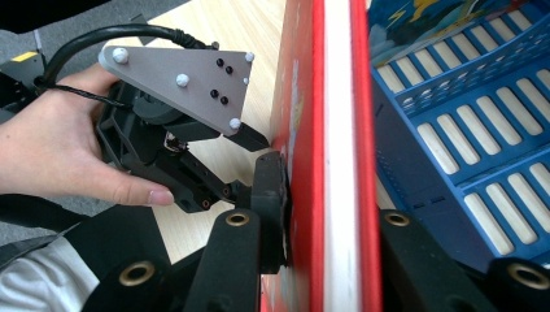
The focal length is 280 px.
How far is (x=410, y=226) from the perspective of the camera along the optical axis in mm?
71

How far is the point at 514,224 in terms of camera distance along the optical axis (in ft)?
0.854

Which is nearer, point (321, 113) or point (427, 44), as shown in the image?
point (321, 113)

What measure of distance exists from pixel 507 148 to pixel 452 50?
125 mm

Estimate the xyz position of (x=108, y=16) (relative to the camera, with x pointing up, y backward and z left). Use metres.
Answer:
(0.599, -1.197, 0.710)

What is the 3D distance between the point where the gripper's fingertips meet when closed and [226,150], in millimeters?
212

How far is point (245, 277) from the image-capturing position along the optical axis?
0.055 m

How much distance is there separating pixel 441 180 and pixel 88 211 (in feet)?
3.814

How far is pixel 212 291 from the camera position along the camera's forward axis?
5.1cm

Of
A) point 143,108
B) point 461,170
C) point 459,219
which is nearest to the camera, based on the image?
point 143,108

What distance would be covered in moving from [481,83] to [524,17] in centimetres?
10.9

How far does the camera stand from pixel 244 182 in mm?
301

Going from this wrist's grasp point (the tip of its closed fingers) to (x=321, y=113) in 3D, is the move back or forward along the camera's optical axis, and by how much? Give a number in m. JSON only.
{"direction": "back", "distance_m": 0.055}

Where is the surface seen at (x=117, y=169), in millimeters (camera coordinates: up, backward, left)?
(-8, -176, 98)

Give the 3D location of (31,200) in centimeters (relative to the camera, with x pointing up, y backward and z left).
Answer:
(-6.9, -43.0, 37.2)

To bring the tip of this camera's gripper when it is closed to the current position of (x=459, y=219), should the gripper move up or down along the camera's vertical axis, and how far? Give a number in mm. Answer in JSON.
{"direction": "down", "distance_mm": 35}

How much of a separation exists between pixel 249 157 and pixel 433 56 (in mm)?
238

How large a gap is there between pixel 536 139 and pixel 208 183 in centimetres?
32.0

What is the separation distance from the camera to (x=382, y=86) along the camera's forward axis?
213mm

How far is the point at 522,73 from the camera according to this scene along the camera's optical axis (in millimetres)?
301

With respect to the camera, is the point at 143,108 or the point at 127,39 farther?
the point at 127,39

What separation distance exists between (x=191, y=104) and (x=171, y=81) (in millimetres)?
13

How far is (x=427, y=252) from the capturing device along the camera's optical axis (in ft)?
0.200

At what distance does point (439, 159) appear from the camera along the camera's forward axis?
283 mm

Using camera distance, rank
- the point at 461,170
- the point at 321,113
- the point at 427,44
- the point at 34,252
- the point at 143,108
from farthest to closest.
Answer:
the point at 34,252 → the point at 427,44 → the point at 461,170 → the point at 143,108 → the point at 321,113

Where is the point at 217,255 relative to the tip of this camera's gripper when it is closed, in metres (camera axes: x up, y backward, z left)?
(-0.013, 0.051, 0.021)
